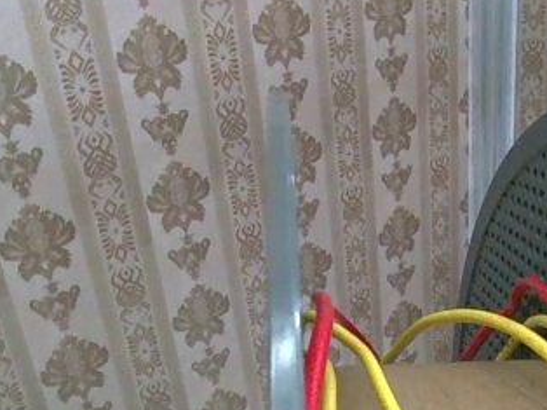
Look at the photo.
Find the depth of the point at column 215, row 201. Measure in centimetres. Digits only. 69.8
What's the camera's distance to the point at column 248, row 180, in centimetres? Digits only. 71.4
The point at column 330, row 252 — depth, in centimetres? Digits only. 80.0
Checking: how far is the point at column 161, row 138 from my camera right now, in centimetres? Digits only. 64.9
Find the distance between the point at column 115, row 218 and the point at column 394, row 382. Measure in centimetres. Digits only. 54.3
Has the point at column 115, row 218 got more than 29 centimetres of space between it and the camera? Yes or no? yes
